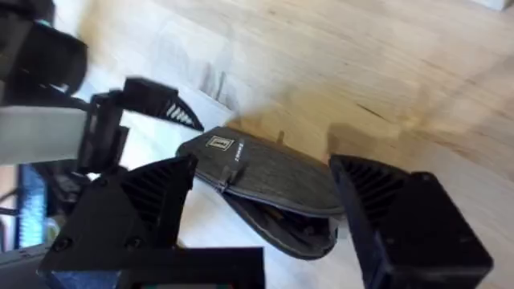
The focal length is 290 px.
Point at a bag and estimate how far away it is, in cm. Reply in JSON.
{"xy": [274, 184], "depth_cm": 31.6}
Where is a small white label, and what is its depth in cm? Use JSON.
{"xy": [220, 143], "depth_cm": 40.0}
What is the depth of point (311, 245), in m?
0.307
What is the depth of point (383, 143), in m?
0.320
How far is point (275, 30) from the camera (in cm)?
38.0
